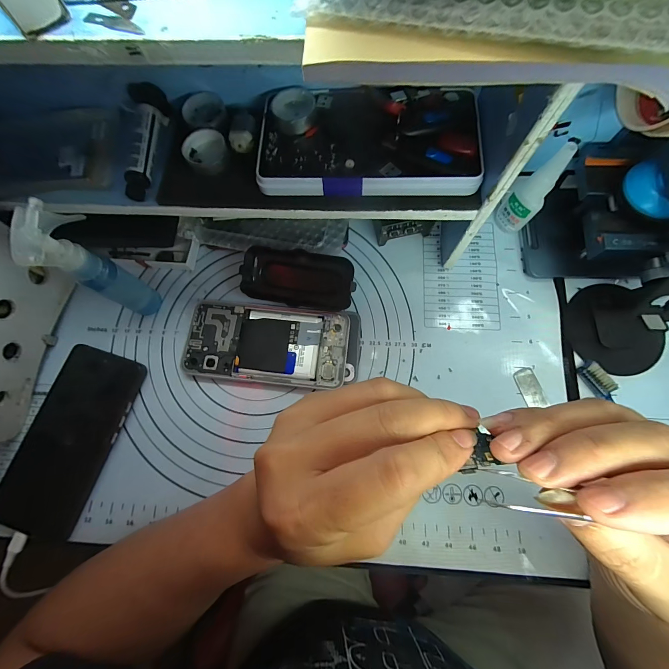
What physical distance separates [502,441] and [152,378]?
12.11 inches

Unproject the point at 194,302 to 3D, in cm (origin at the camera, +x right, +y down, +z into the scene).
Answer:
(-14.8, -3.4, 32.7)

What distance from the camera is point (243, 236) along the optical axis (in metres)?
0.324

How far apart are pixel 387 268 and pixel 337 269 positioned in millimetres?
61

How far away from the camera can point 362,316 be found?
12.49 inches

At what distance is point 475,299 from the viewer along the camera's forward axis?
317 mm

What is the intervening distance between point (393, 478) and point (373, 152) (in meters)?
0.226

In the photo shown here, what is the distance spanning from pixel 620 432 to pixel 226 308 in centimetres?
30.2

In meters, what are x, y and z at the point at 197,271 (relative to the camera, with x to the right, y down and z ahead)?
(-0.148, -0.068, 0.336)

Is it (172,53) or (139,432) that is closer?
(172,53)

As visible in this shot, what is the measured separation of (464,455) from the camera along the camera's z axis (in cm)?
13.3

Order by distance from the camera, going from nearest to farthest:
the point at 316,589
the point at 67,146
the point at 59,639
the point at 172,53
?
the point at 172,53 → the point at 59,639 → the point at 67,146 → the point at 316,589

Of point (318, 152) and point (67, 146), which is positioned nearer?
point (318, 152)

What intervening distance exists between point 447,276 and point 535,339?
10.5cm

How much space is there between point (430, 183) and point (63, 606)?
39.0 centimetres

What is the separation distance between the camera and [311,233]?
0.321 metres

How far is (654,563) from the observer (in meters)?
0.114

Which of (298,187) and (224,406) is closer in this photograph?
(298,187)

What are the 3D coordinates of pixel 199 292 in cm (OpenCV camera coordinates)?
(-14.4, -4.5, 33.0)

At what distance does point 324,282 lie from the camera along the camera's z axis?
30.7 centimetres

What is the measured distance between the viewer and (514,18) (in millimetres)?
109

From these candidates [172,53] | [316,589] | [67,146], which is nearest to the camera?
[172,53]

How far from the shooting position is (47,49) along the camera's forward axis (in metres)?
0.142
